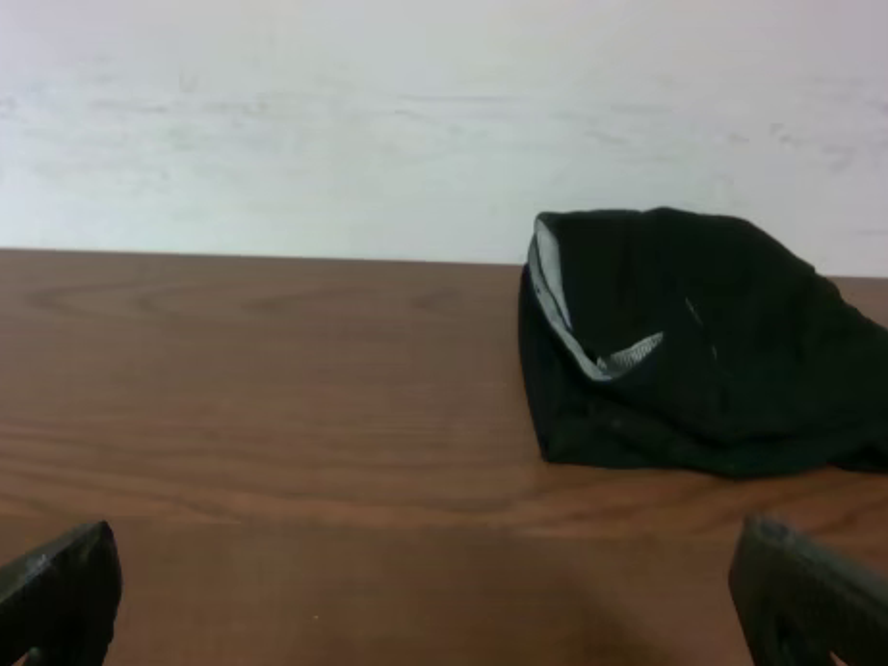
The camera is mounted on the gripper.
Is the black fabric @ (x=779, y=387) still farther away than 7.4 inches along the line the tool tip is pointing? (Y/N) Y
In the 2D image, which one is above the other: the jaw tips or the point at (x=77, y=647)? the jaw tips
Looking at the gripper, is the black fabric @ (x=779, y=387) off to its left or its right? right
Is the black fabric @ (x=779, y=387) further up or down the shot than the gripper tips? up
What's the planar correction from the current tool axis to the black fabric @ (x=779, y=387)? right by 8.9 inches, down by 4.7 inches
